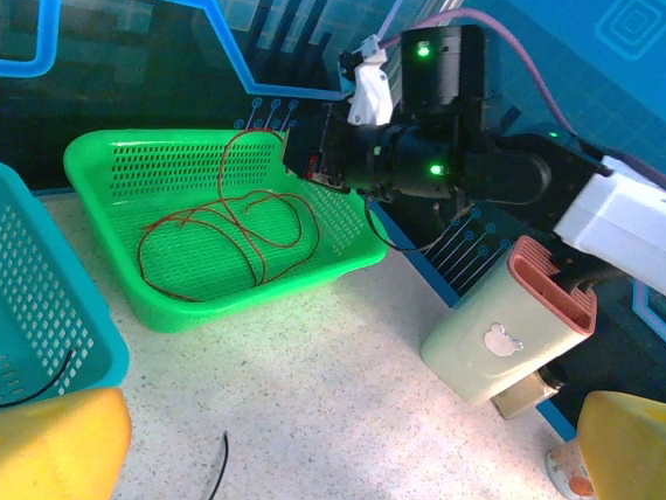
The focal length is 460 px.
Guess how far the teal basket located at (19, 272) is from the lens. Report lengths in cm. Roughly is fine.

42

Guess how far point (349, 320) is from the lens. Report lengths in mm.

648

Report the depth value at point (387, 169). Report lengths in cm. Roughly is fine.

36

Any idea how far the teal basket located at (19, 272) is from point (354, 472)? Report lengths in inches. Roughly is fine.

15

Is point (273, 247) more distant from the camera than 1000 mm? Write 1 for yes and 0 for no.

0

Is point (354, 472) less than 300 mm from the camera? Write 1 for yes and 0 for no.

0

